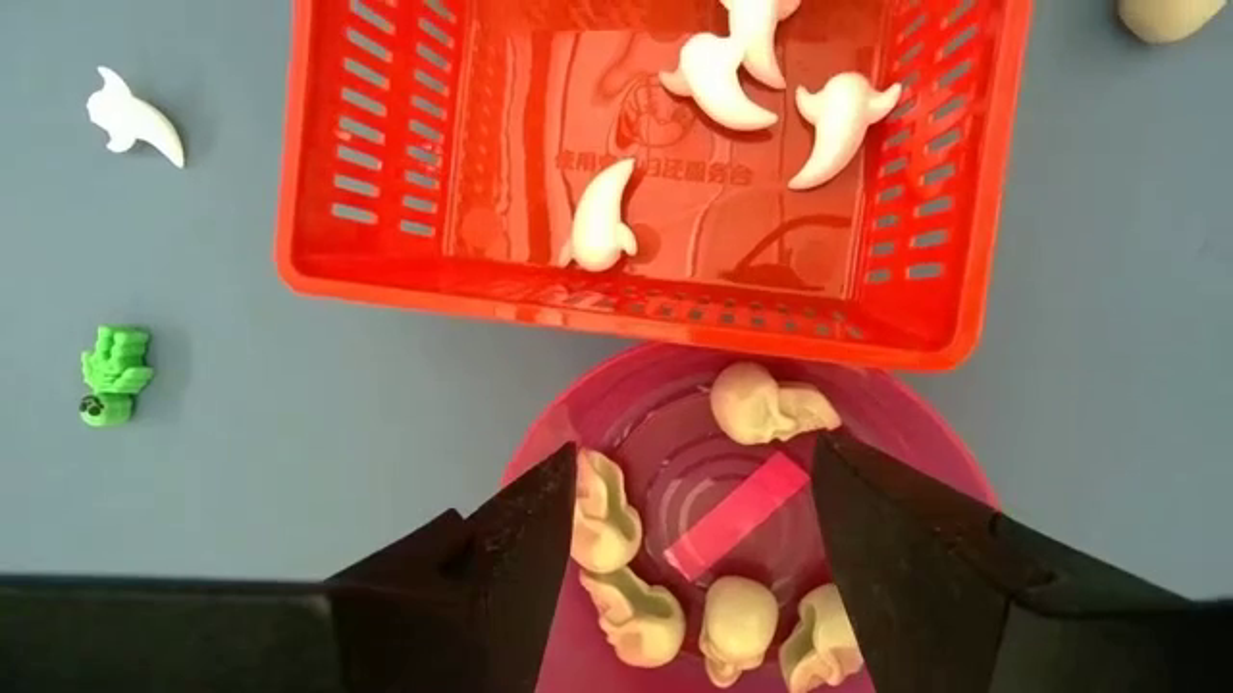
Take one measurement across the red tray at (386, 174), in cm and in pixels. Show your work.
Actual span ≈ 15.8 cm
Edge pixels: (285, 136), (1002, 188)
Apparent span = √((1002 − 285)² + (188 − 136)²) = 719 px
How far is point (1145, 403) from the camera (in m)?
0.17
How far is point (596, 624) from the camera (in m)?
0.18
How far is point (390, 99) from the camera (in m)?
0.17
